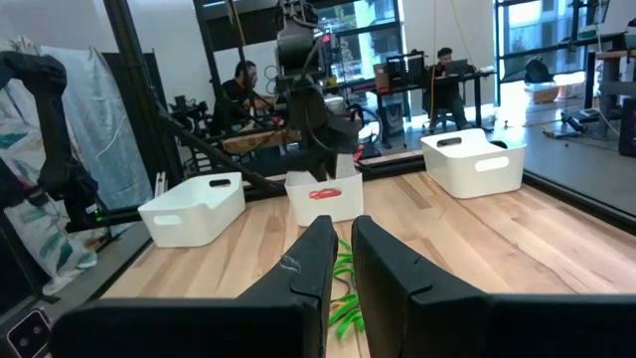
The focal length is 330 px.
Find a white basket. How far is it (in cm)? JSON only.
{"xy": [189, 215], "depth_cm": 56.8}
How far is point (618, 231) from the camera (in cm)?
40.7
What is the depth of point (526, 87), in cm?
394.5
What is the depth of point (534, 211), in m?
0.495
